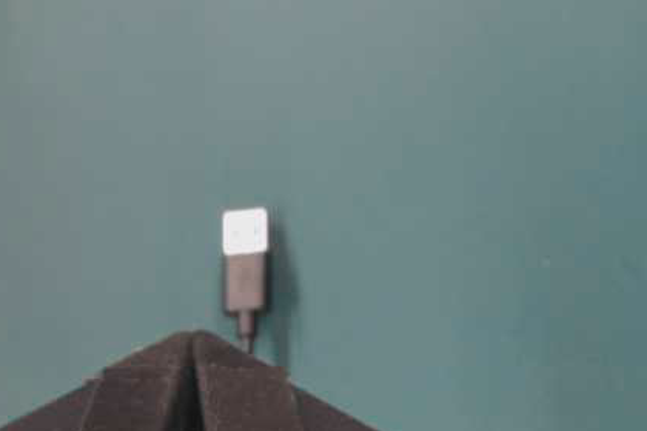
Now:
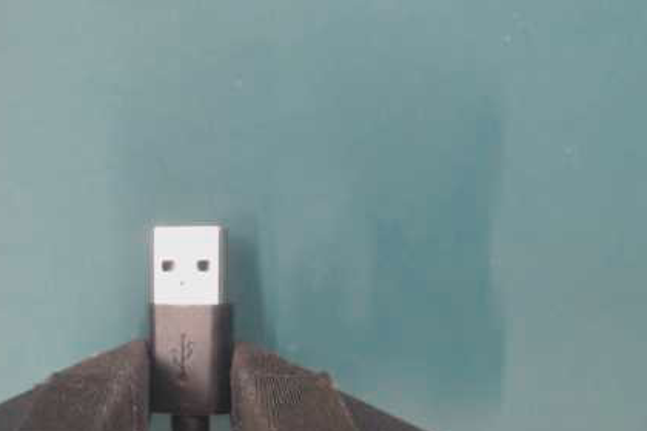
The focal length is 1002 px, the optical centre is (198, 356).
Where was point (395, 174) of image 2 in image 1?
[346, 193]
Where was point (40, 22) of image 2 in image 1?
[147, 120]
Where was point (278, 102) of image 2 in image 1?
[278, 157]
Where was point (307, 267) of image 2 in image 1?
[299, 246]
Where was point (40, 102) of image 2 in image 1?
[146, 161]
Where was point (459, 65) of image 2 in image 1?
[377, 134]
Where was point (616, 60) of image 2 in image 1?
[464, 129]
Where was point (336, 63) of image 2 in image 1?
[309, 136]
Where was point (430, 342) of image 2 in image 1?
[376, 288]
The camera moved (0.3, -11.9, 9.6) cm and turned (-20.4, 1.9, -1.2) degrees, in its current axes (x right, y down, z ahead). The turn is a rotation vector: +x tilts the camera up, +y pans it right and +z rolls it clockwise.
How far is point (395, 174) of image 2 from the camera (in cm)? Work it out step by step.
In image 1: (346, 193)
Lens distortion: small
Corrected for the turn = (346, 193) rotated by (20.4, -1.9, 1.2) degrees = (337, -209)
Shift in y = -209 - 174 = -383 px
Pixels from centre = -209 - 356 = -565 px
Depth = (focal length * move down - pixels from centre * move ahead) / shift = (1002 * (-11.9) - (-565) * 9.6) / (-383) = (-11923.8 - (-5424)) / (-383) = -6499.8 / (-383) = 17.0 cm
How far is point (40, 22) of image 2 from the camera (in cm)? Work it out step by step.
In image 1: (147, 120)
Lens distortion: small
Corrected for the turn = (147, 120) rotated by (20.4, -1.9, 1.2) degrees = (112, -314)
Shift in y = -314 - 22 = -336 px
Pixels from centre = -314 - 356 = -670 px
Depth = (focal length * move down - pixels from centre * move ahead) / shift = (1002 * (-11.9) - (-670) * 9.6) / (-336) = (-11923.8 - (-6432)) / (-336) = -5491.8 / (-336) = 16.3 cm
